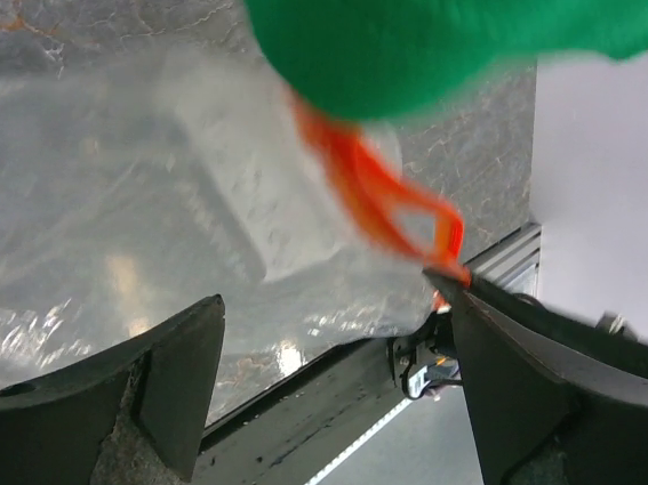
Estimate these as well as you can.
In this image, the depth of the surface at (567, 79) is roughly 0.636 m.
The surface at (367, 258) and the surface at (586, 192) differ in depth, and the closer of them is the surface at (367, 258).
The surface at (124, 126) lies at roughly 0.278 m from the camera.
The estimated depth of the surface at (510, 209) from the camera is 0.663 m.
The z-distance from the camera to the surface at (260, 228) is 0.361 m.
The surface at (306, 405) has a depth from the camera of 0.439 m.
distance from the surface at (586, 192) to the surface at (124, 126) is roughly 0.658 m
